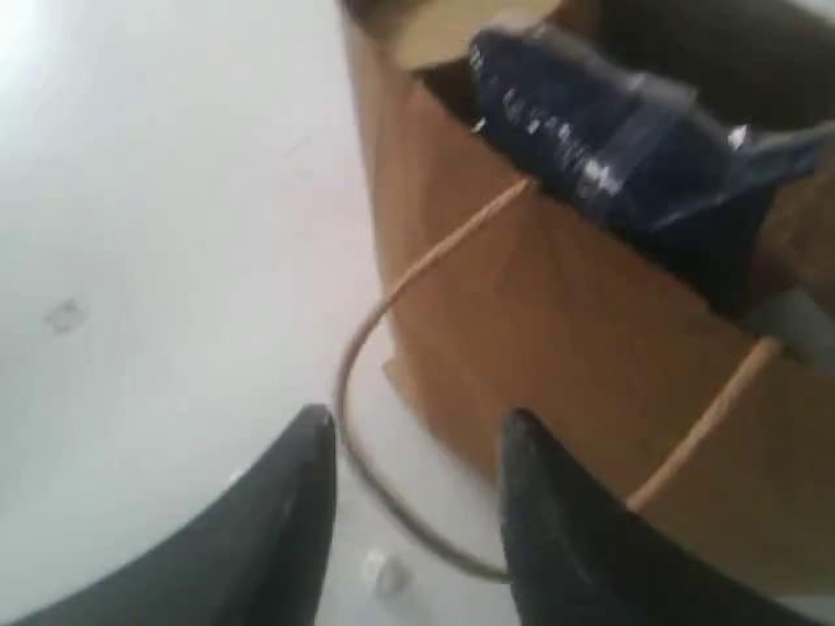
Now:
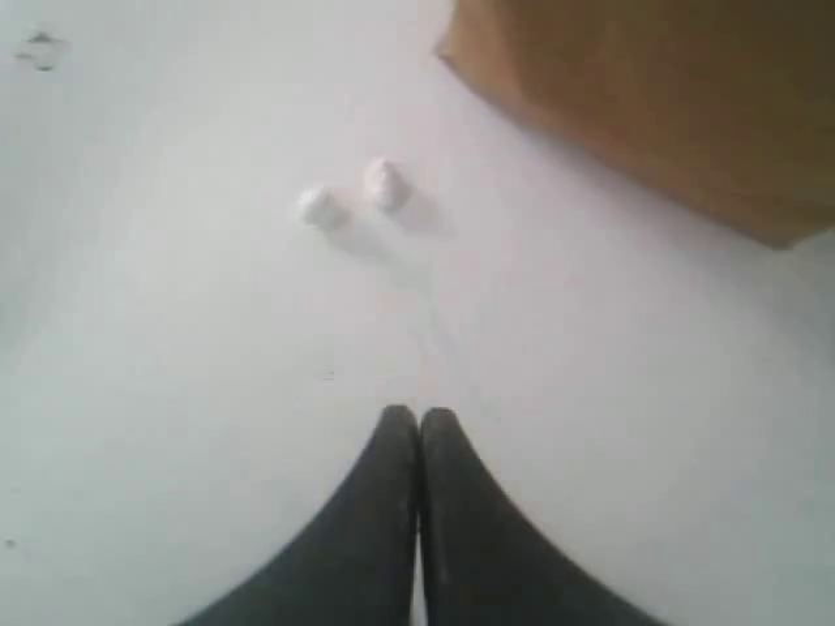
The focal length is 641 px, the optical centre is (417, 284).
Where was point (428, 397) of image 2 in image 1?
out of view
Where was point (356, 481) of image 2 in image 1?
on the gripper
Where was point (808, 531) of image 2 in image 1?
out of view
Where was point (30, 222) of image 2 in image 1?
out of view
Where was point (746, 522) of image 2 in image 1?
out of view
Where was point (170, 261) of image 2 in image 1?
[91, 535]
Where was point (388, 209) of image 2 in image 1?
hidden
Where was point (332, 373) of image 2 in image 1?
out of view
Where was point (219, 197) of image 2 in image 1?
[153, 480]
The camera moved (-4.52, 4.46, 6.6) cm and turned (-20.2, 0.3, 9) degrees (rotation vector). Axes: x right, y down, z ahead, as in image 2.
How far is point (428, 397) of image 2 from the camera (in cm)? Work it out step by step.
In image 1: out of view, so can't triangulate
Depth ≈ 31.1 cm
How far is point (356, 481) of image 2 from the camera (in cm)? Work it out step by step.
In image 1: it moves with the camera, so can't triangulate
Depth ≈ 8.9 cm
